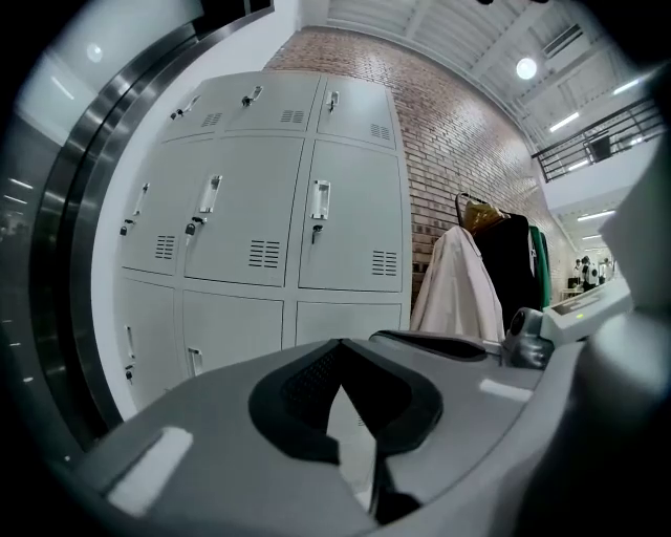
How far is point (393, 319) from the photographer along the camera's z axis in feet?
1.236

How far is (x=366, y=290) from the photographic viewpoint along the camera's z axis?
1.216 feet

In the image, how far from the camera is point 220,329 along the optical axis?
0.995 ft

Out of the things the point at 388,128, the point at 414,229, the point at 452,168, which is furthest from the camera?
the point at 452,168

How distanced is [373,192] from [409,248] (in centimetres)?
17.8

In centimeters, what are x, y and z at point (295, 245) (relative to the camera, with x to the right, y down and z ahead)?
(-9.3, -4.7, 35.0)

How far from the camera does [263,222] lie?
1.119 feet

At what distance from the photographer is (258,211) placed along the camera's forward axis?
1.117ft

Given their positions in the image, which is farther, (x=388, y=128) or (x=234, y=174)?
(x=388, y=128)

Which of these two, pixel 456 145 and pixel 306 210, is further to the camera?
pixel 456 145

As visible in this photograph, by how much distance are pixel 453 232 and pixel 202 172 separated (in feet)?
3.352

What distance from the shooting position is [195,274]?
0.988 ft

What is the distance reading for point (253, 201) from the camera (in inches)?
13.35

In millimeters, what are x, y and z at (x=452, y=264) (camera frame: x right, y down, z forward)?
(539, -8, 639)

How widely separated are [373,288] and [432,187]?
102.7 cm

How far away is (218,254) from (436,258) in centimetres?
84.2

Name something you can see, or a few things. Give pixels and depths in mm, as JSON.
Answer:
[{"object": "closed door", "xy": [351, 209], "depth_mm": 381}]

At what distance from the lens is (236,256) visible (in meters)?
0.324
